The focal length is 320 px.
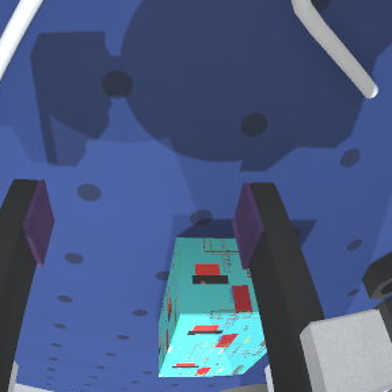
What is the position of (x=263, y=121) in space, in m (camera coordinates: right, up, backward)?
(0.025, 0.026, -0.114)

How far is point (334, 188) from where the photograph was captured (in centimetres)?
14.3

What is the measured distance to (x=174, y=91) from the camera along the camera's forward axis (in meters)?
0.10

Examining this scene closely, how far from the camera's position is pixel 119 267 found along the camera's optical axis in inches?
6.63

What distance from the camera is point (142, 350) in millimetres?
263

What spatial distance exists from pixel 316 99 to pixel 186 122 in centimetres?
4.9

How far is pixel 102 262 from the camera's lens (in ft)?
0.54

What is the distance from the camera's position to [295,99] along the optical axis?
109 millimetres

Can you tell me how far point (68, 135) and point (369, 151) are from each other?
125 millimetres

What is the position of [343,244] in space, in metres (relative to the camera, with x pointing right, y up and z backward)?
(0.087, -0.030, -0.176)

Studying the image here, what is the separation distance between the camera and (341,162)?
13.2 centimetres

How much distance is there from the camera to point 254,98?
107mm
